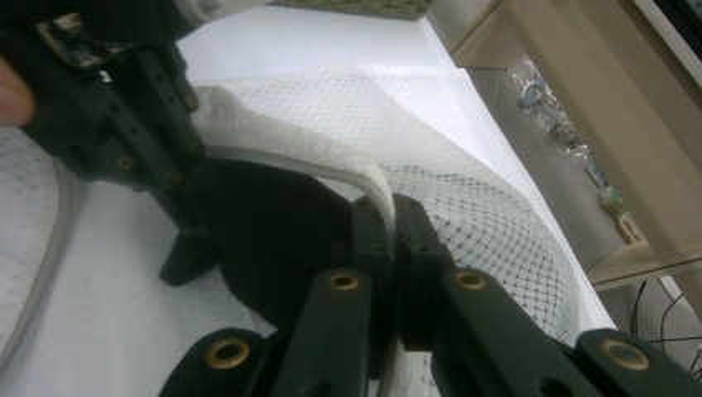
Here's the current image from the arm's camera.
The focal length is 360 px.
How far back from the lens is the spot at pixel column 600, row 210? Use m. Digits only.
1.884
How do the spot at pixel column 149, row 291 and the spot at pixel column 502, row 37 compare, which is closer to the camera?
spot at pixel column 149, row 291
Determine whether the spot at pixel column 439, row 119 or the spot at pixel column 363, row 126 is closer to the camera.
spot at pixel column 363, row 126
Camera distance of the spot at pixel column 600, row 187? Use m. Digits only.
1.909
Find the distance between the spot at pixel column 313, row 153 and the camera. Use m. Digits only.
0.124
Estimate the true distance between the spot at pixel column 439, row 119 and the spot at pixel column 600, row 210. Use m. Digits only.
1.955
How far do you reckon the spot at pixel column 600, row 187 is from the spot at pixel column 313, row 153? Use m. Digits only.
2.236
